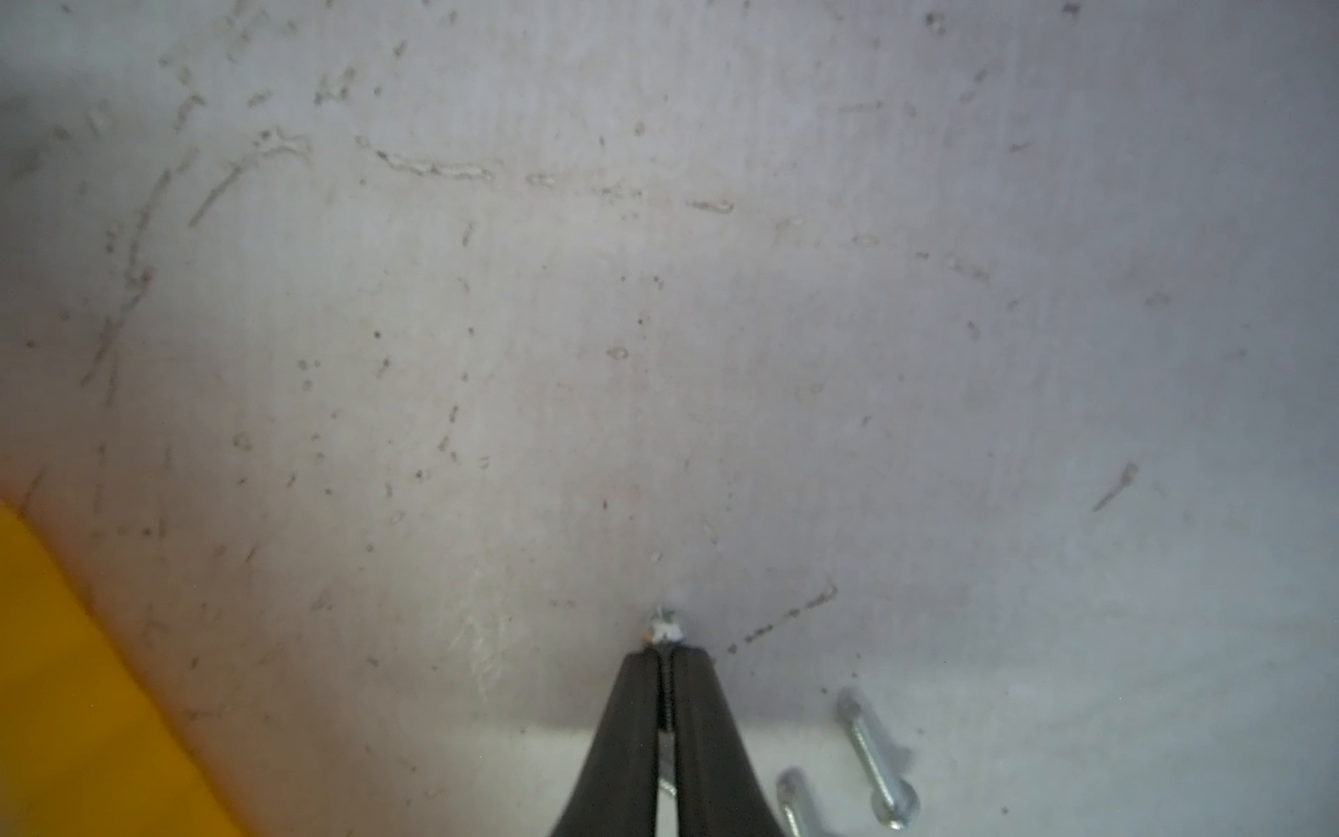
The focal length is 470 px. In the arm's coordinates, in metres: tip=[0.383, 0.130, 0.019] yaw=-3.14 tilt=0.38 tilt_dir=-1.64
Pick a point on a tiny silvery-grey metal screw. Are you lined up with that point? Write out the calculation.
Tiny silvery-grey metal screw: at (895, 794)
Going straight down, the gripper lands at: (663, 661)
Offset right in the image ≈ 0.053 m
Offset up in the image ≈ -0.031 m
Image right, in the arm's axes = (cos(yaw), sin(yaw)) = (cos(-3.14), sin(-3.14)) = (-1.000, -0.002)
Image up, in the arm's axes = (-sin(yaw), cos(yaw)) = (0.002, -1.000)
Move = offset right * image right + offset up * image up = 0.053 * (-1.000, -0.002) + (-0.031) * (0.002, -1.000) = (-0.053, 0.031) m
Target = tip + move = (0.383, 0.130) + (-0.053, 0.031) = (0.330, 0.161) m
Length of the move = sqrt((-0.053)^2 + 0.031^2) = 0.061 m
Lined up (within 0.02 m)? 0.061 >= 0.02, so no
